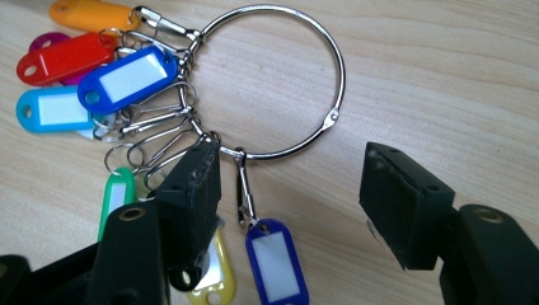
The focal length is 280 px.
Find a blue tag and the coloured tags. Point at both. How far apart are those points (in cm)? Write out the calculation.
Blue tag: at (276, 261), depth ≈ 12.6 cm
Coloured tags: at (95, 81), depth ≈ 13.0 cm
Difference in the image plane ≈ 11.9 cm
Depth difference = 13.0 - 12.6 = 0.4 cm
Distance = √(difference in the image plane² + depth difference²) = √(11.9² + 0.4²) = 11.9 cm
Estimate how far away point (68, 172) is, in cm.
13.7
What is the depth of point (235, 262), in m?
0.129
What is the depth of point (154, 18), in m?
0.149
